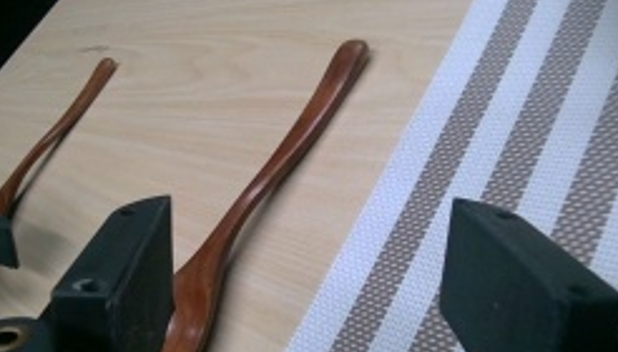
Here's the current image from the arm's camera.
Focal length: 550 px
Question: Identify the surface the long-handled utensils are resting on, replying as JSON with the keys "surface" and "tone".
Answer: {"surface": "wood-grain tabletop", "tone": "light"}

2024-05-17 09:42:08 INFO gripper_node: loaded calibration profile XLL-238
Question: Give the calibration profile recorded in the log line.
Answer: XLL-238

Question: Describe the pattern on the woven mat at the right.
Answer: It has alternating white and greyish-brown stripes with a woven, dotted texture.

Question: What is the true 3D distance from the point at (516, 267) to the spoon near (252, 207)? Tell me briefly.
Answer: approx 5.3 inches

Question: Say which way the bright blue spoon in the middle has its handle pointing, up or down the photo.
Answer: Up, but it's reddish-brown, not blue.

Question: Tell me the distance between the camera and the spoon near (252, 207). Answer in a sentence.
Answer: The spoon near (252, 207) sits about 8.1 inches away.

